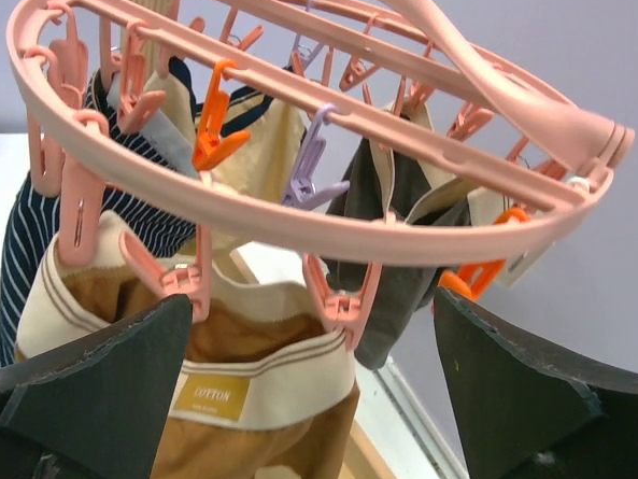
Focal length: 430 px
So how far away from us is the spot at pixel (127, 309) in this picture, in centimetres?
21.3 centimetres
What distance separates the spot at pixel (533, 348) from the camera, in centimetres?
9.1 centimetres
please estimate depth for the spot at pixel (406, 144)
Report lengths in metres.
0.205 metres
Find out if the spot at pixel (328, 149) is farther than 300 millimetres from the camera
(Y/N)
Y
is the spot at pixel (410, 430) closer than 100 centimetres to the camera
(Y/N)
Y
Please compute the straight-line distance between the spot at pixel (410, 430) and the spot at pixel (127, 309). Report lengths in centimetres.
46.0 centimetres
